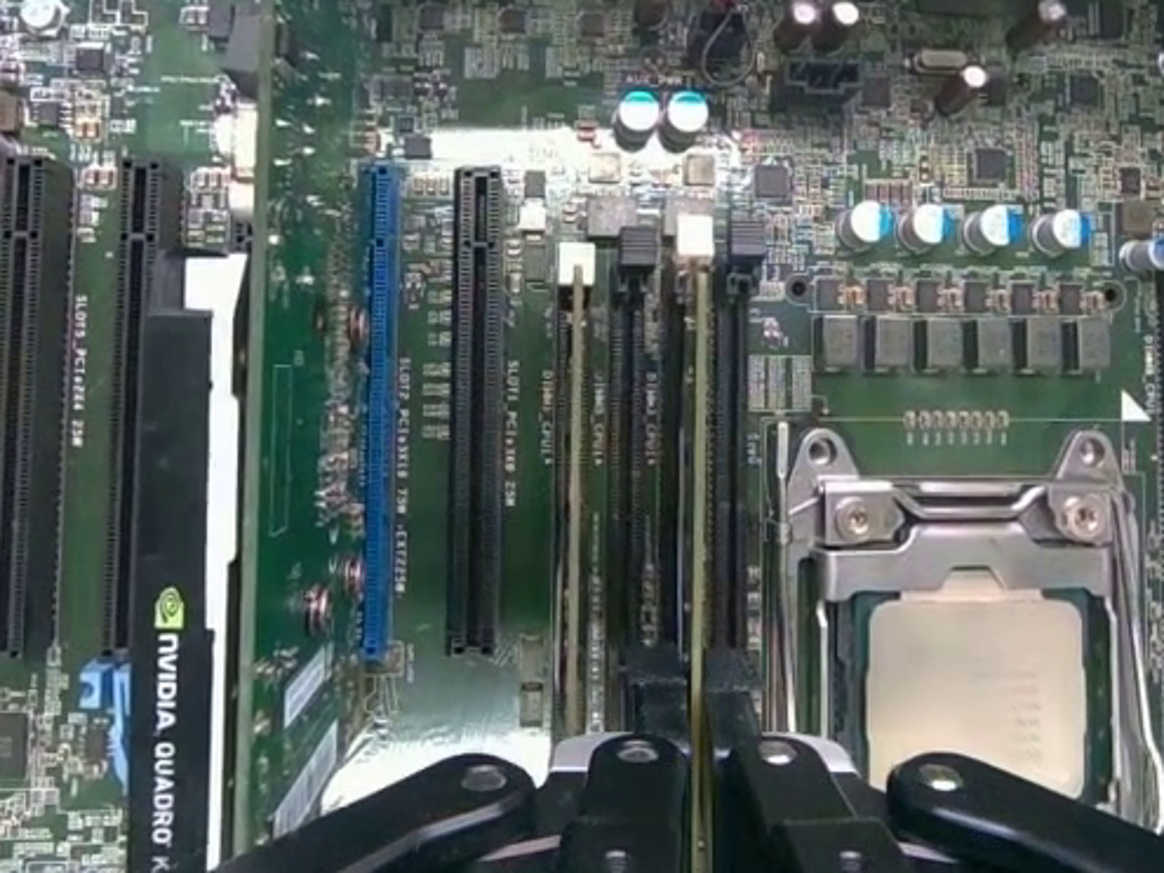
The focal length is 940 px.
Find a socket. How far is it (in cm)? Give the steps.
Position in the image: (972, 657)
Edges: (786, 625), (1134, 625)
Size in pixels = 1134 - 786 = 348 px
True size ≈ 7.1 cm
Depth = focal length * true size / size in pixels = 940 * 7.1 / 348 = 19.2 cm
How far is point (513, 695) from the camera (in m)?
0.177
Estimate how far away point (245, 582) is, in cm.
10.7
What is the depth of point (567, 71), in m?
0.186
